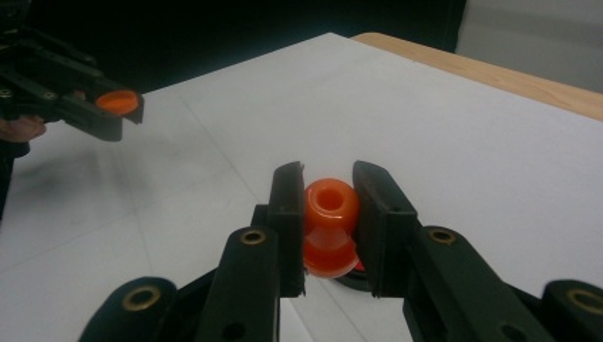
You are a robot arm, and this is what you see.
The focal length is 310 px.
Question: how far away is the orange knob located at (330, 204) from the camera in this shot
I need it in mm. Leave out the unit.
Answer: 85

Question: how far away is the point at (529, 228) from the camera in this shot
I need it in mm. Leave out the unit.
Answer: 206

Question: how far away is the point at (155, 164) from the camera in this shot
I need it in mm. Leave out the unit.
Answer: 315

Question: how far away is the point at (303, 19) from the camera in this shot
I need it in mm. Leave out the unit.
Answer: 680

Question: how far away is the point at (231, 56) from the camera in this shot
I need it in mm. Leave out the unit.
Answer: 589

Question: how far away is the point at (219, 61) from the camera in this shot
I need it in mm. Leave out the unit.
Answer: 575

